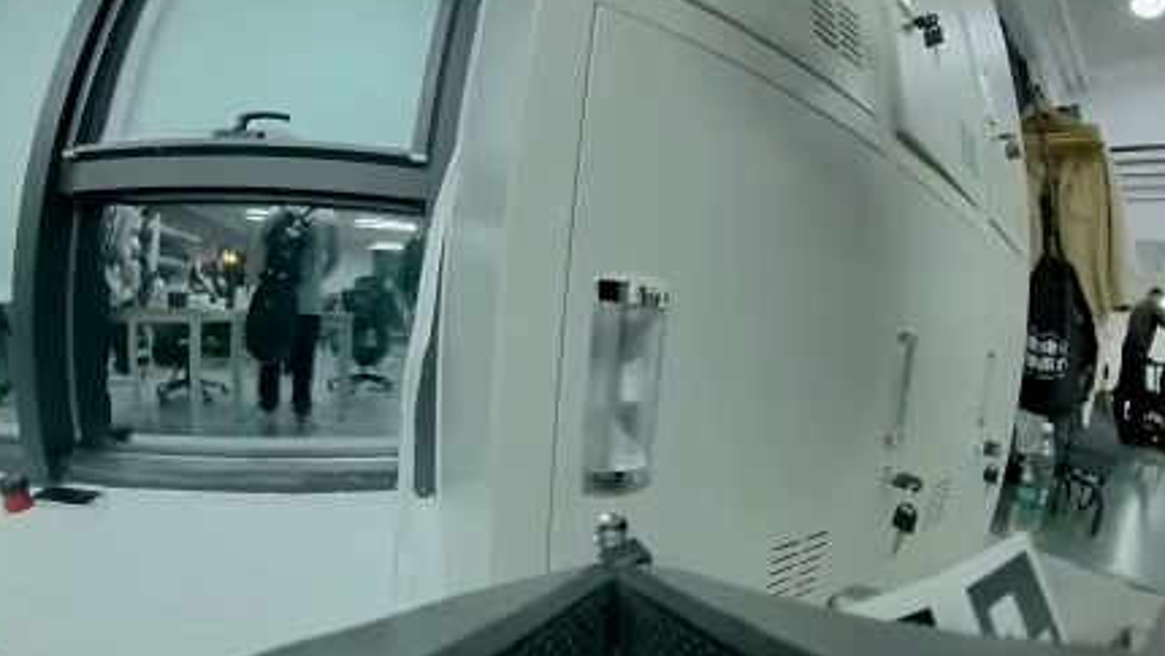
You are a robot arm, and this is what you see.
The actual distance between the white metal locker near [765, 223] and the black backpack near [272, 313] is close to 1003 mm.
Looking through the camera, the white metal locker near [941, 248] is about 348 mm away.
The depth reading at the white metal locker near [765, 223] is 233 mm.
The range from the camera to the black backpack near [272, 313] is 756 mm.
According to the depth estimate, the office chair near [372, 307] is 843 mm from the camera.
